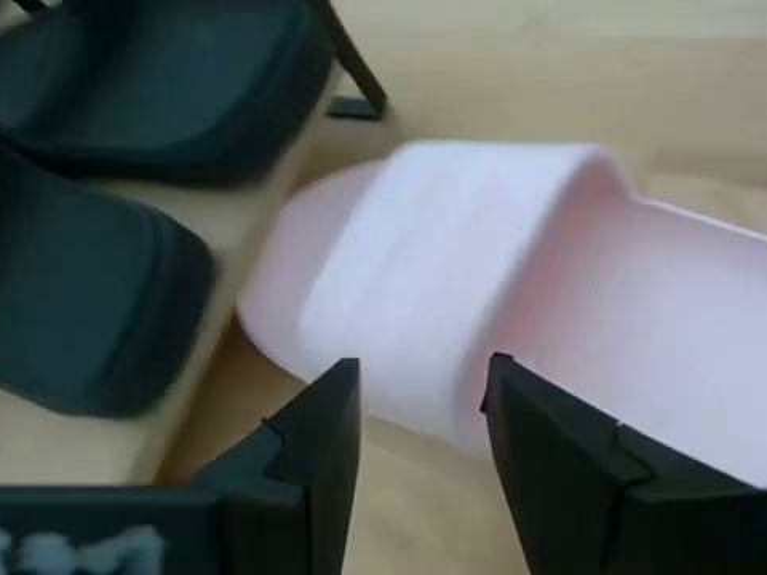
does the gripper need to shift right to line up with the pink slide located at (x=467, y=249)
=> Yes.
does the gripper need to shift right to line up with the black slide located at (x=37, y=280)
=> No.
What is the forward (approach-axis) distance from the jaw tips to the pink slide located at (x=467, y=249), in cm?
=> Roughly 4 centimetres.
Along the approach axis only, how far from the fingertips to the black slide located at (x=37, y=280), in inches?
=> Roughly 4 inches.
